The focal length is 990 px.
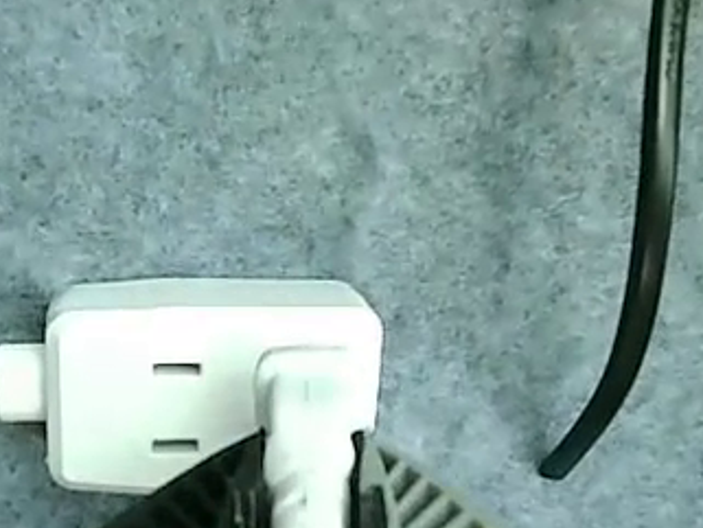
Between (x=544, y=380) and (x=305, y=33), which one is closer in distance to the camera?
(x=305, y=33)

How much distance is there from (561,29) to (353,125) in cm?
3.7

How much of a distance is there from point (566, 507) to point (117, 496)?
0.269 ft

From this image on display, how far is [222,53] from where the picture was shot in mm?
152

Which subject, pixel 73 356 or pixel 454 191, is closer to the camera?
pixel 73 356

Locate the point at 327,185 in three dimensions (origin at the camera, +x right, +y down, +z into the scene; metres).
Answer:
(-0.004, -0.013, 0.159)

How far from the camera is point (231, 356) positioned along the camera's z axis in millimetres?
143

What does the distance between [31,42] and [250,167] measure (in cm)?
3.7

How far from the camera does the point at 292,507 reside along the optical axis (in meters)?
0.12

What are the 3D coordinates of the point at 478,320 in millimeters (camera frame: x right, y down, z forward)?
(22, 10, 170)

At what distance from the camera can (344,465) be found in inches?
4.86

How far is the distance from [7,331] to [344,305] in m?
0.05

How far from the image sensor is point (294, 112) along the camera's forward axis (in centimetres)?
15.6

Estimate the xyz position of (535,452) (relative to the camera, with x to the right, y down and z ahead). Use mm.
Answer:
(33, 34, 179)

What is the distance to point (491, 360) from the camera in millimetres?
172

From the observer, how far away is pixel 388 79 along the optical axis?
158mm

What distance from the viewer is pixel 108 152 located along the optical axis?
15.1cm

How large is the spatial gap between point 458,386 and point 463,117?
0.05 metres

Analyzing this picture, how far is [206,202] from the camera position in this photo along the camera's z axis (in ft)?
0.51

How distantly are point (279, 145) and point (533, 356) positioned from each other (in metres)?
0.06

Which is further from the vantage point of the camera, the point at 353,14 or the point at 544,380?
the point at 544,380
